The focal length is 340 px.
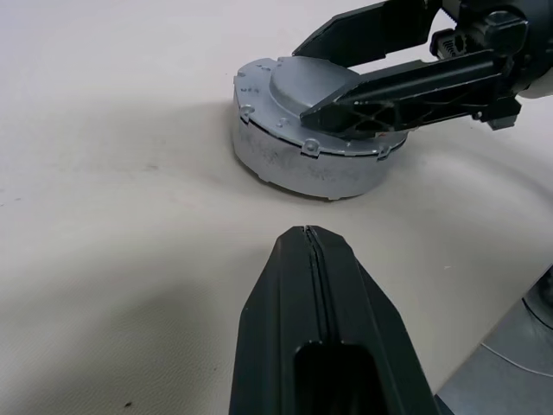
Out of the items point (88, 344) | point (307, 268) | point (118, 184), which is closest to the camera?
point (307, 268)

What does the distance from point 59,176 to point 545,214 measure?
0.849 feet

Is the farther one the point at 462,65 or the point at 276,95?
the point at 276,95

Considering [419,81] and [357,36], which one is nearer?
[419,81]

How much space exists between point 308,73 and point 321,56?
17mm

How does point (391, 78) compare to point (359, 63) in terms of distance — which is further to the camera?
point (359, 63)

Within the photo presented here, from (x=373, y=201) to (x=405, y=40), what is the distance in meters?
0.086

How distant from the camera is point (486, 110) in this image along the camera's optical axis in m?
0.135

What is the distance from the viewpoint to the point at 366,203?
17.7cm

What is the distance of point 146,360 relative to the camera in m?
0.102

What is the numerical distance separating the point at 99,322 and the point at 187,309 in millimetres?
27

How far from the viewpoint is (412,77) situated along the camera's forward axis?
0.125 m

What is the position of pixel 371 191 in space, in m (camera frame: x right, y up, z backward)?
(0.050, 0.009, -0.182)

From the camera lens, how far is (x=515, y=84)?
0.423ft

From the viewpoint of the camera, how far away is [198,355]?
0.105 metres

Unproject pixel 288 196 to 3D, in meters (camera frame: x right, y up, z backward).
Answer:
(0.006, 0.006, -0.170)

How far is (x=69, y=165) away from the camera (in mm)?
151

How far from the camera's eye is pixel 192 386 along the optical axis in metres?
0.100

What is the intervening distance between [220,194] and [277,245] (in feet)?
0.269

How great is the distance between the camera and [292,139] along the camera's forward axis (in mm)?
145

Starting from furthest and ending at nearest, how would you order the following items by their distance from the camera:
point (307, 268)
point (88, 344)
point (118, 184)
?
point (118, 184) > point (88, 344) > point (307, 268)

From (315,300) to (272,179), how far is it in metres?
0.106

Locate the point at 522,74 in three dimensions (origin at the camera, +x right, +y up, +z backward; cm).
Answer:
(9.3, 5.1, -12.7)
